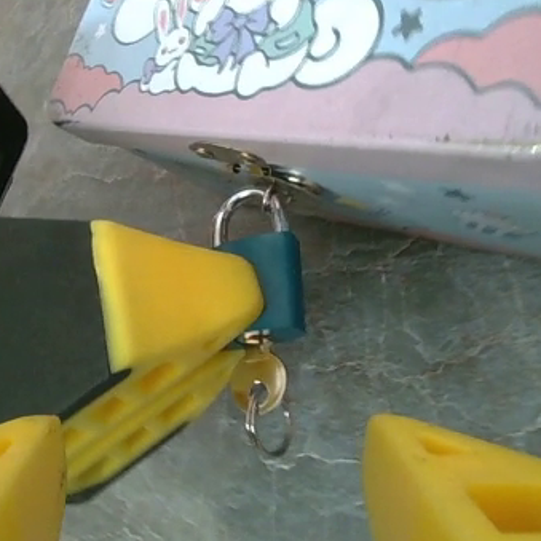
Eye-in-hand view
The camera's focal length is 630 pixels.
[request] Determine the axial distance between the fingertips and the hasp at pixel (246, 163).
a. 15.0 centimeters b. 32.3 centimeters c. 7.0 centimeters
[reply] c
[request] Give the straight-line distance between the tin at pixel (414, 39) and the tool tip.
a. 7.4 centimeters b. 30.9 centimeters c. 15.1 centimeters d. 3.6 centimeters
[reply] a
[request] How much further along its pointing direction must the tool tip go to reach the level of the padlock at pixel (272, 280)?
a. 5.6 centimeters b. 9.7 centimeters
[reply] a
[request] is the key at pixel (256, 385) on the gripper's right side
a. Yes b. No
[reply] a
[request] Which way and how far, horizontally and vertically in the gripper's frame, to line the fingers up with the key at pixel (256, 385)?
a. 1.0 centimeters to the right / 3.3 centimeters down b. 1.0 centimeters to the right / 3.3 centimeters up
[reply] a
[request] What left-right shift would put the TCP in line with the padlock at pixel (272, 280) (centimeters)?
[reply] 1.4 centimeters to the right
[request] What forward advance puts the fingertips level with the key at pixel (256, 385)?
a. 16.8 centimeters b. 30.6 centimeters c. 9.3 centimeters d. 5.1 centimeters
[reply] d
